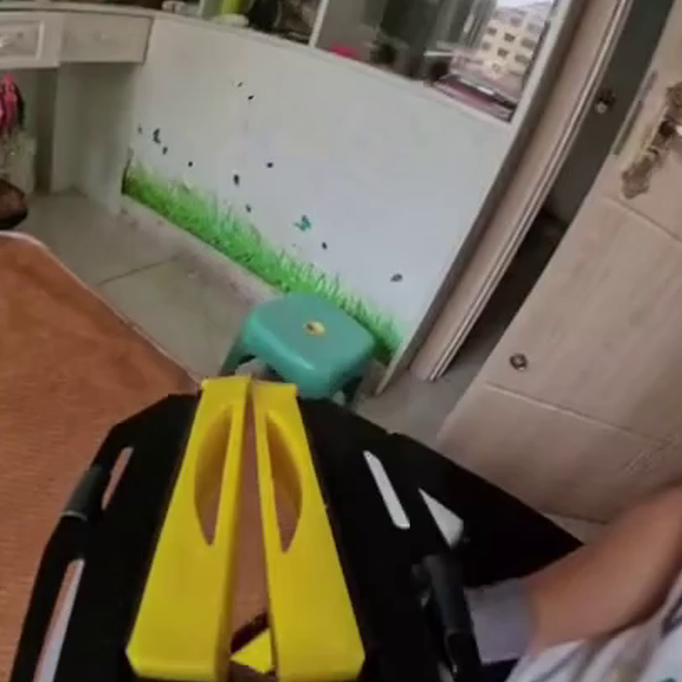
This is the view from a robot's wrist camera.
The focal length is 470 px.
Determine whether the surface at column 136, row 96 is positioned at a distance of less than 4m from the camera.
Yes.
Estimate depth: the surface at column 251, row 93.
1.72m.
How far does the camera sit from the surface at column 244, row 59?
1.73m.
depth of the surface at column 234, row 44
1.72m.
